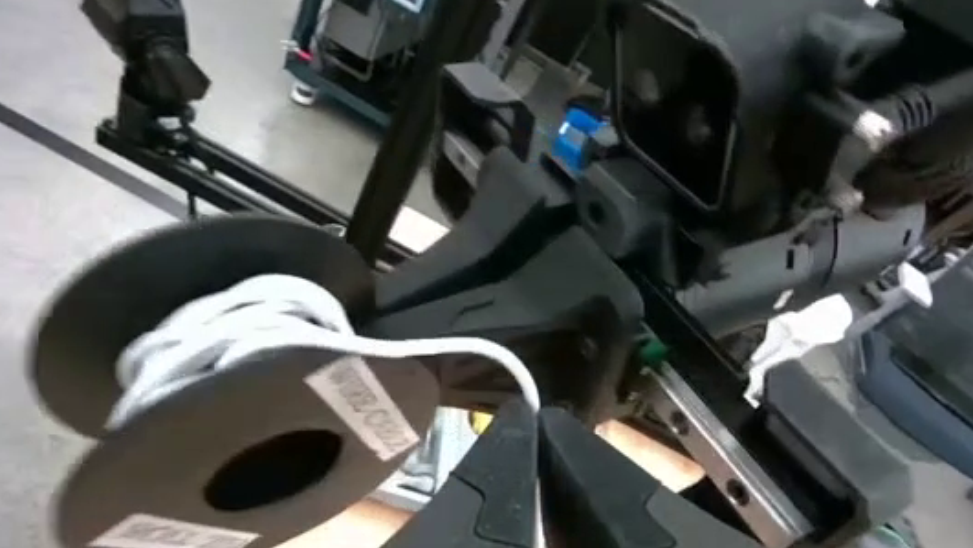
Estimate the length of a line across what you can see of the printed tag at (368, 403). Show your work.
Real size ≈ 1.0 cm
Opposite edges: (348, 424), (384, 389)
Size in pixels = √((384 - 348)² + (424 - 389)²) = 50 px
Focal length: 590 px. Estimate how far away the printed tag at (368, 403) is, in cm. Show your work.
Depth = focal length × real size / size in pixels = 590 × 1.0 / 50 = 11.8 cm
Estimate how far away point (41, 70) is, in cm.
179.6
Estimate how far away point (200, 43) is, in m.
2.335
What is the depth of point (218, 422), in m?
0.099
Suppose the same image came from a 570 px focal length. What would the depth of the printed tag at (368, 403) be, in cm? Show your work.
Depth = focal length × real size / size in pixels = 570 × 1.0 / 50 = 11.4 cm
